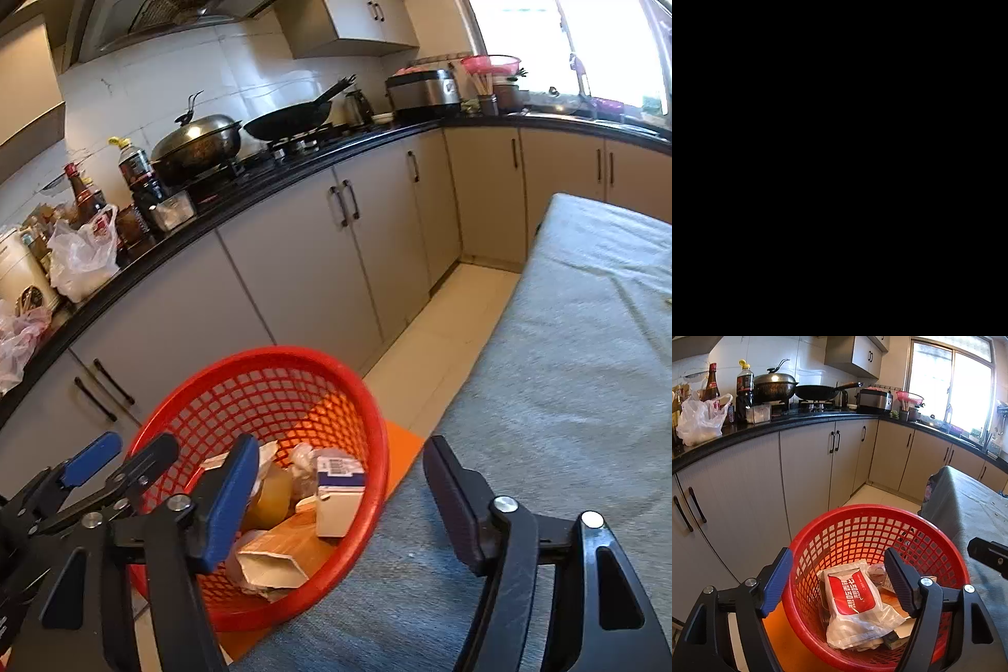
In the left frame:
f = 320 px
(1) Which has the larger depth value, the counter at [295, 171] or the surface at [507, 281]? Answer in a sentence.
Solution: The surface at [507, 281] is the more distant one.
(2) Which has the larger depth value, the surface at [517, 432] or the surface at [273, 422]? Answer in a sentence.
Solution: The surface at [273, 422] is the more distant one.
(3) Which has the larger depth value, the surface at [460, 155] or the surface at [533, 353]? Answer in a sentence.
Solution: The surface at [460, 155] is the more distant one.
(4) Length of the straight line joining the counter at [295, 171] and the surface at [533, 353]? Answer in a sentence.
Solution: That's roughly 0.723 m.
